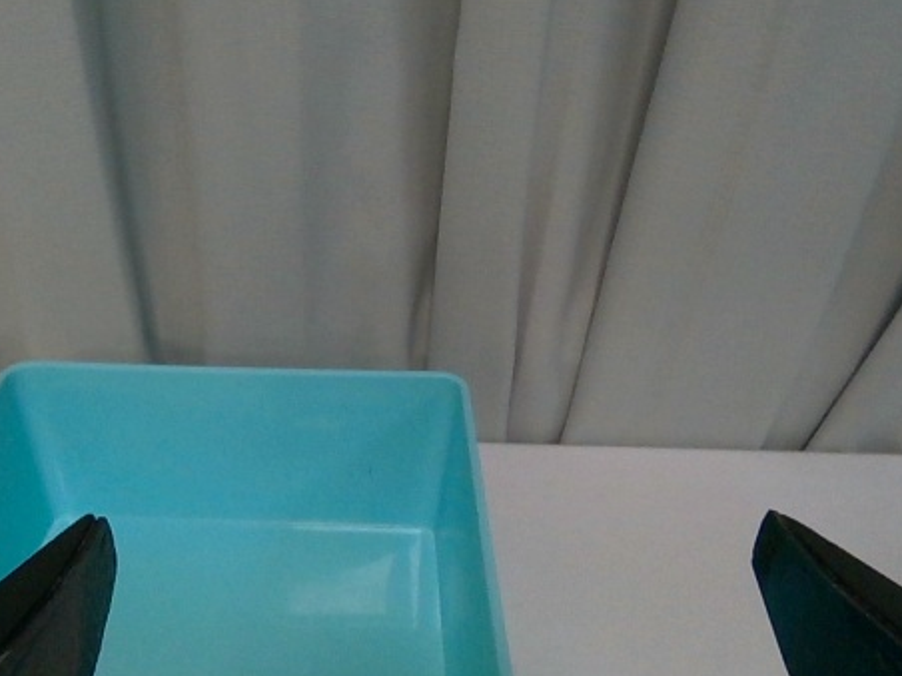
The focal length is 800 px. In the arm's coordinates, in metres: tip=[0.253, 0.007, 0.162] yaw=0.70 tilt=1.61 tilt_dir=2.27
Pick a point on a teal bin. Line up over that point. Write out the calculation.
Teal bin: at (481, 625)
Going straight down, the gripper lands: below the image
Gap right in the image ≈ 0.044 m
Gap up in the image ≈ 0.129 m
Image right, in the arm's axes = (cos(yaw), sin(yaw)) = (cos(0.70), sin(0.70)) = (0.765, 0.644)
Image up, in the arm's axes = (-sin(yaw), cos(yaw)) = (-0.644, 0.765)
Move = gap right × image right + gap up × image up = 0.044 × (0.765, 0.644) + 0.129 × (-0.644, 0.765) = (-0.049, 0.127) m
Target = tip + move = (0.253, 0.007) + (-0.049, 0.127) = (0.204, 0.134) m
Distance to move = √((-0.049)² + 0.127²) = 0.136 m
Already lined up (within 0.02 m)? 0.136 ≥ 0.02, so no
